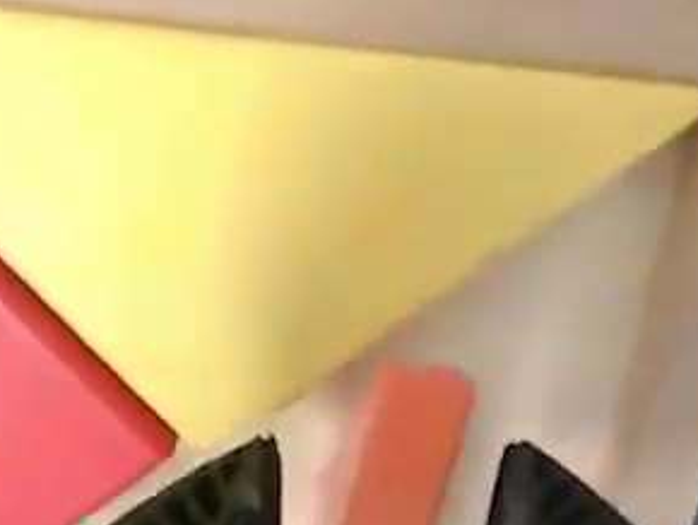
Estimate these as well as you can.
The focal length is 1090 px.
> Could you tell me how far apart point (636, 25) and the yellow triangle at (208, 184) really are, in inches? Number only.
1.8
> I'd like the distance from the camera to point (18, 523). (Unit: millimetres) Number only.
131
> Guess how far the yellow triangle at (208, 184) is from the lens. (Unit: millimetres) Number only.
113
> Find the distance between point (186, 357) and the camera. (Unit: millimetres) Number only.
122
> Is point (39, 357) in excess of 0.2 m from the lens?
nope
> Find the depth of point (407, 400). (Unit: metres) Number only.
0.131
